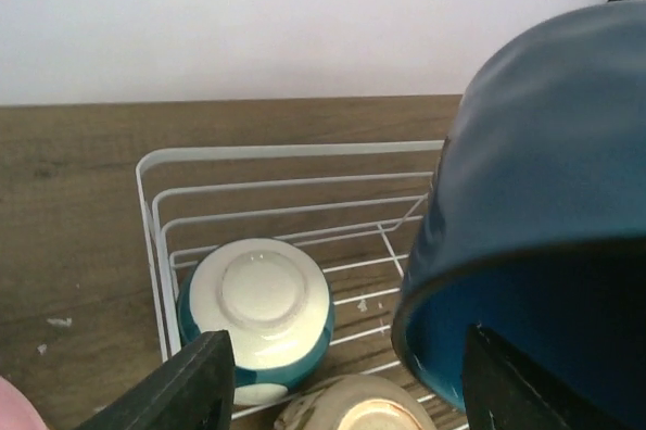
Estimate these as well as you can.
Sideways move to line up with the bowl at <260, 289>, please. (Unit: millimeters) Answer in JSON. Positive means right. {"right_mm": -55}
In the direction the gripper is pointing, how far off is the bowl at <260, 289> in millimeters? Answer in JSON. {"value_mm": 151}
